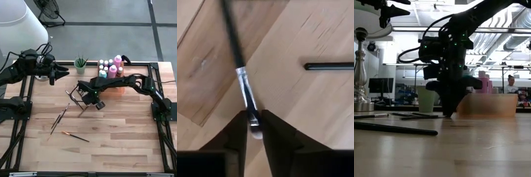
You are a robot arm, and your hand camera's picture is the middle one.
Find the distance between the surface at <230, 49> and the camera. Round it. Tell me briefly.
4 in or so.
I want to know how far the silver ferrule at <249, 106> is from the camera. Round it. Tell me briefly.
Roughly 4 in.
Now determine: the surface at <324, 137> or the surface at <229, 18>, which is farther from the camera? Answer in a sentence.
My answer is the surface at <324, 137>.
The silver ferrule at <249, 106> is how far from the surface at <285, 17>? Round it. Tell me briefly.
Straight line: 2 in.
What's the range from the camera to the surface at <208, 69>? Round it. Tell me briefly.
About 4 in from the camera.
